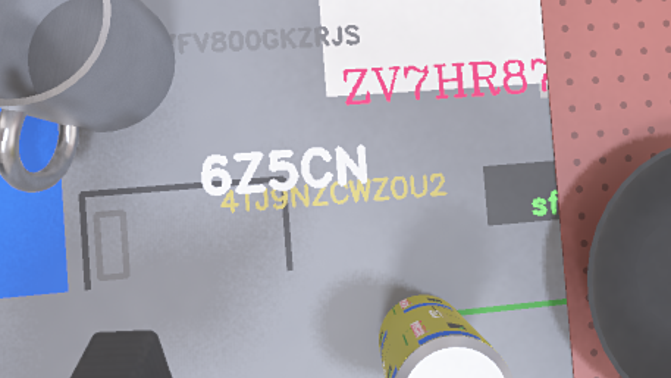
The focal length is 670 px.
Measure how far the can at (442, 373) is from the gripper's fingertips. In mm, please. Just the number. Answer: 182
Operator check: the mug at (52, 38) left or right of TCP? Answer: left
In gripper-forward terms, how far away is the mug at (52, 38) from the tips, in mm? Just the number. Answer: 304
